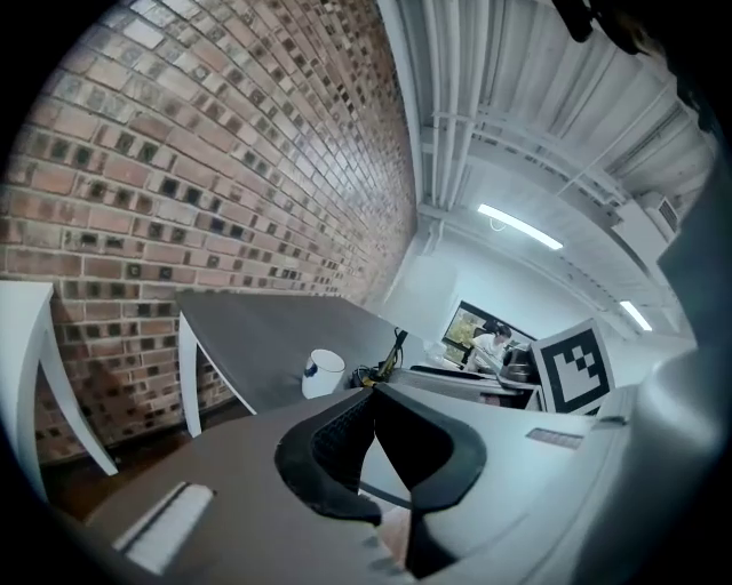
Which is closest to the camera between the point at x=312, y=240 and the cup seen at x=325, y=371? The cup seen at x=325, y=371.
